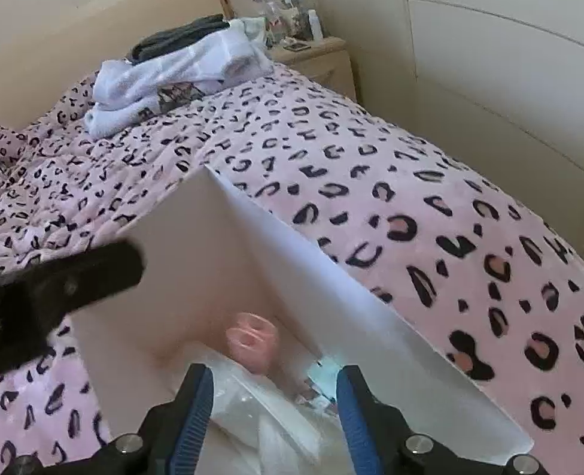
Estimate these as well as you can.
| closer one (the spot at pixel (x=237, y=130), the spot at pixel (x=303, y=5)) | The spot at pixel (x=237, y=130). |
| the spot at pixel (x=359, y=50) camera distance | 57.1 inches. |
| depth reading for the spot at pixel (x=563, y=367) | 9.2 inches. |
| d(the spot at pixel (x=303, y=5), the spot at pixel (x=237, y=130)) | 50.8 inches. |
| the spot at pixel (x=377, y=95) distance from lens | 59.2 inches. |
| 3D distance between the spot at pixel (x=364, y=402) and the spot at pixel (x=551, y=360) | 10.0 inches. |
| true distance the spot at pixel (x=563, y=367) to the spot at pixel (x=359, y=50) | 60.2 inches. |
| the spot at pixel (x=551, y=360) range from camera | 9.5 inches. |
